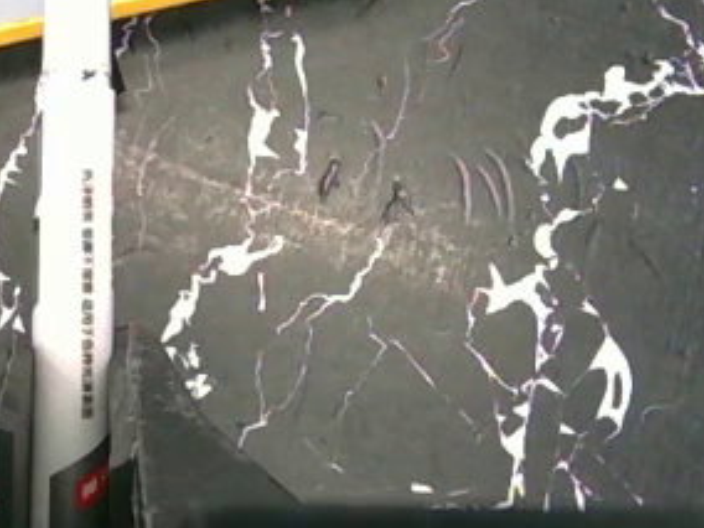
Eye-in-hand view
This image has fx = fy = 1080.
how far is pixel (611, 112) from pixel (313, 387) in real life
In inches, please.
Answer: Approximately 4.8 inches.
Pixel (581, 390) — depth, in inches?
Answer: Somewhere near 13.3 inches.
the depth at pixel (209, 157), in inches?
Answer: Estimated at 12.7 inches.
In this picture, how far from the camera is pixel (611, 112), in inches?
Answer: I'd say 13.6 inches.
